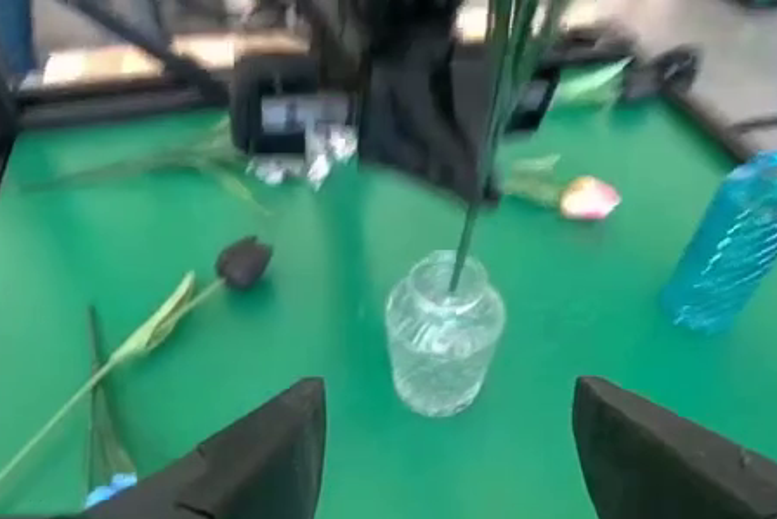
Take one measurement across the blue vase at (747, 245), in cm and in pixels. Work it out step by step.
True size ≈ 5.2 cm
Edges: (705, 216), (772, 263)
Size in pixels = √((772 - 705)² + (263 - 216)²) = 82 px
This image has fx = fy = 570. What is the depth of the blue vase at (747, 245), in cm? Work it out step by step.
Distance from the camera = focal length × true size / size in pixels = 570 × 5.2 / 82 = 36.1 cm
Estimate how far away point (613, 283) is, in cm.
46.0
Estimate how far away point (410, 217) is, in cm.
51.3
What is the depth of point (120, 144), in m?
0.587
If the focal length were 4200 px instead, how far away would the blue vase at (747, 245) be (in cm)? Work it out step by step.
Distance from the camera = focal length × true size / size in pixels = 4200 × 5.2 / 82 = 266.3 cm
